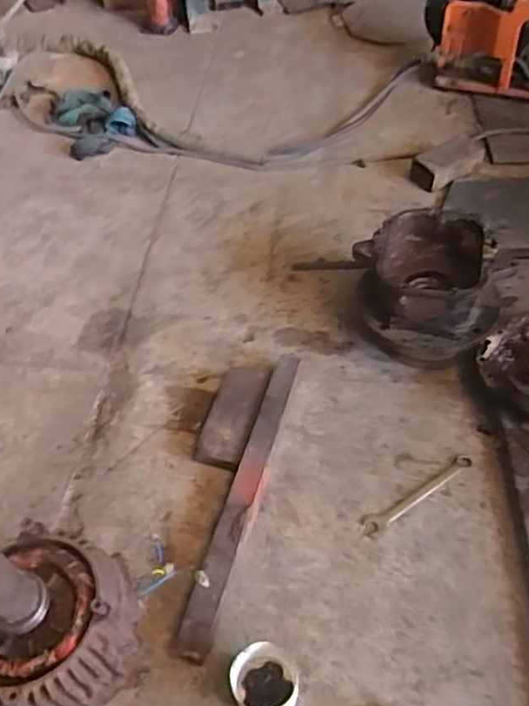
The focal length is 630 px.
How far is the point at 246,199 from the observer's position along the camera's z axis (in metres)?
1.826

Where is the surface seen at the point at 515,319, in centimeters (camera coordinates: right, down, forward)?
(54.4, -7.2, 136.4)

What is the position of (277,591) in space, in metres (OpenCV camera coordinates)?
(0.023, 0.410, 1.080)

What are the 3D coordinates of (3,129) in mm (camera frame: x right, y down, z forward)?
(-849, -727, 2087)

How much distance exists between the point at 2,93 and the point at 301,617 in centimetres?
196.0

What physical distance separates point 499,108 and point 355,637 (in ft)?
5.470

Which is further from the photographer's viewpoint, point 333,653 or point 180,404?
point 180,404

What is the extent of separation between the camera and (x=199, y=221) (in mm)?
1723

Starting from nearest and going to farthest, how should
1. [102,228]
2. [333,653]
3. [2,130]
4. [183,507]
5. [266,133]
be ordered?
1. [333,653]
2. [183,507]
3. [102,228]
4. [266,133]
5. [2,130]

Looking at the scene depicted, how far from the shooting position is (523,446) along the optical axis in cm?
119.9

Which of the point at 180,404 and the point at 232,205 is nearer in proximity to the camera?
the point at 180,404

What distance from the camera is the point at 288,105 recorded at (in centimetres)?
195.8

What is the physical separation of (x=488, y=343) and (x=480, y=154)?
69.2 centimetres

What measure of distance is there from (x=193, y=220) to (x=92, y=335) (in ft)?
1.516

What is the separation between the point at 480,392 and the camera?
1282mm

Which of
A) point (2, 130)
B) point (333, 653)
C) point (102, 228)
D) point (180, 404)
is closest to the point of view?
point (333, 653)

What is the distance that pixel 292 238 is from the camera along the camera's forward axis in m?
1.652

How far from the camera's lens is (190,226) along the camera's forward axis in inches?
67.45

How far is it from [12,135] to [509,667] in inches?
78.57

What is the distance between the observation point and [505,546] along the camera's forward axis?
111.7 centimetres

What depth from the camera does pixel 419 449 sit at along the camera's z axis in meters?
1.235

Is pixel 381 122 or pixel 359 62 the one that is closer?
pixel 381 122

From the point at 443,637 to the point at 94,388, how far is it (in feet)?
2.773
